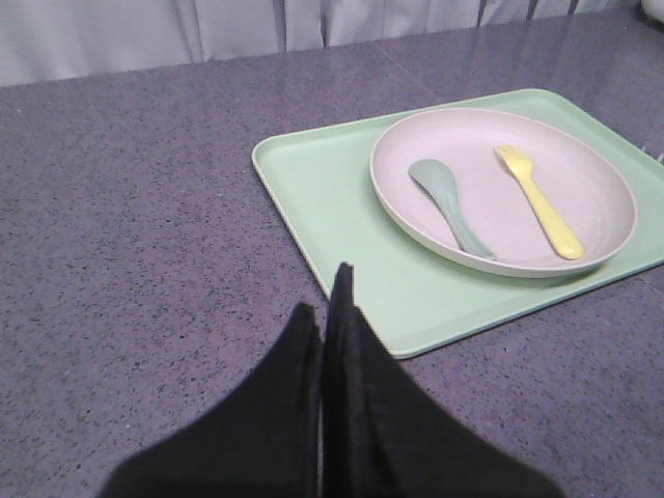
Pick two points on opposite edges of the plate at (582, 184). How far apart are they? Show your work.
Actual size: about 21.4 cm
Edges: (370, 160), (635, 226)
Size in pixels = sqrt((635 - 370)^2 + (226 - 160)^2) = 273 px
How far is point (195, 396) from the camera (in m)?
0.31
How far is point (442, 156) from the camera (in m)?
0.50
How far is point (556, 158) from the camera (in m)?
0.49
